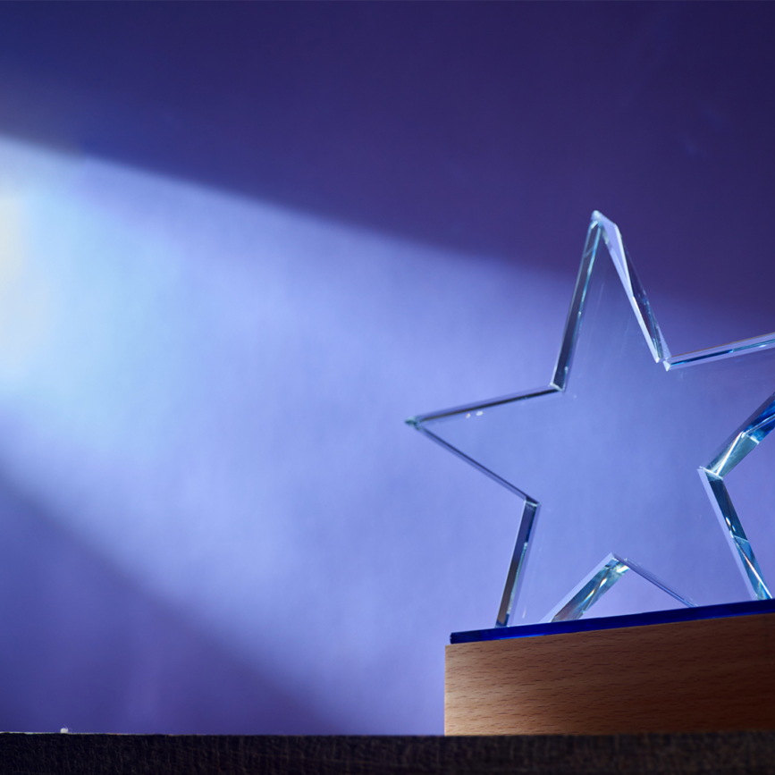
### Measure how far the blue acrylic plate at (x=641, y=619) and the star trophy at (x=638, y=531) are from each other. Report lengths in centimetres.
5.6 centimeters

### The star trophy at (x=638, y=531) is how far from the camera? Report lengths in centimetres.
46.6 centimeters

